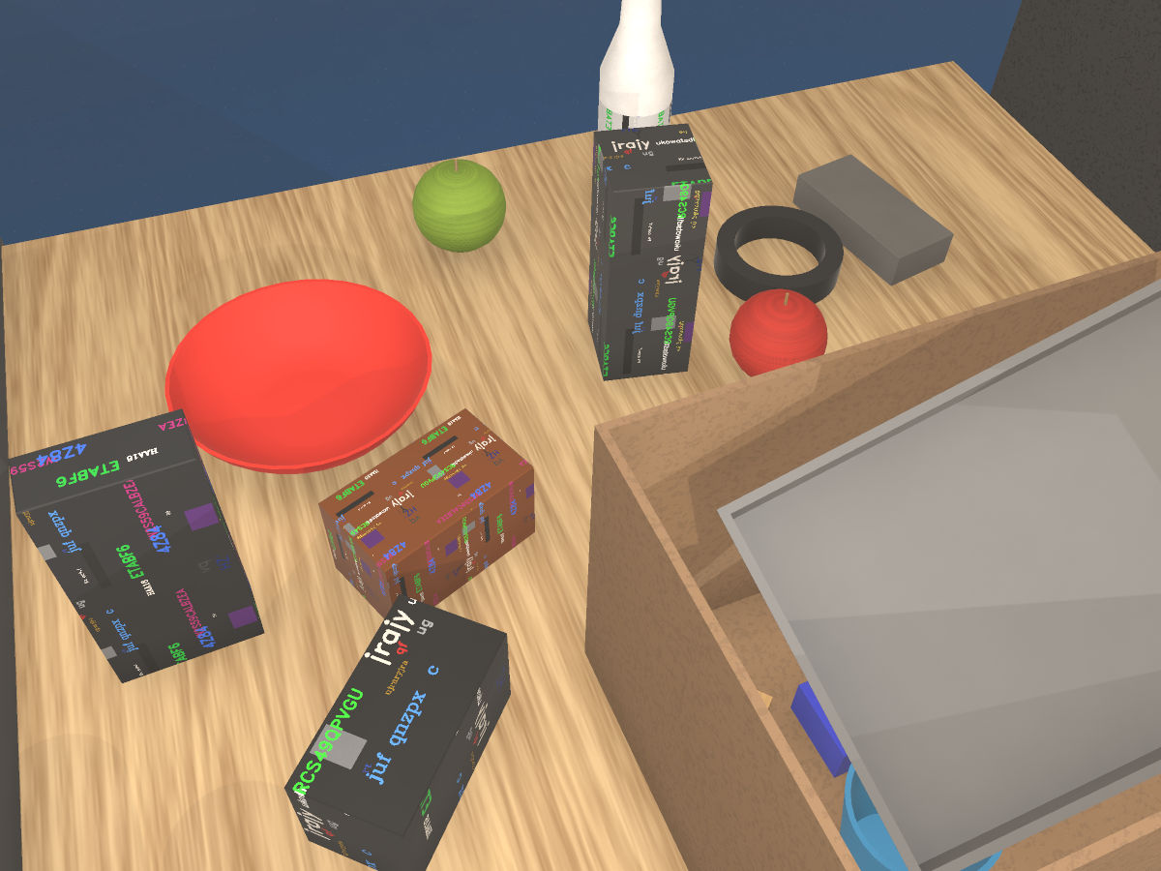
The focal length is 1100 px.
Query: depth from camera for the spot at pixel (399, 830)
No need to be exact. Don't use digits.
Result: fifty-five centimetres
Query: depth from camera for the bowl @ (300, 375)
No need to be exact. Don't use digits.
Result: eighty-four centimetres
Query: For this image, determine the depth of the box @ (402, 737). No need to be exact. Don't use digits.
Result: fifty-eight centimetres
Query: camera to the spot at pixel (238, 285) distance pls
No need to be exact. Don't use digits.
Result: ninety-one centimetres
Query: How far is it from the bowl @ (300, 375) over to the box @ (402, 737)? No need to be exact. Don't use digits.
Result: thirty-six centimetres
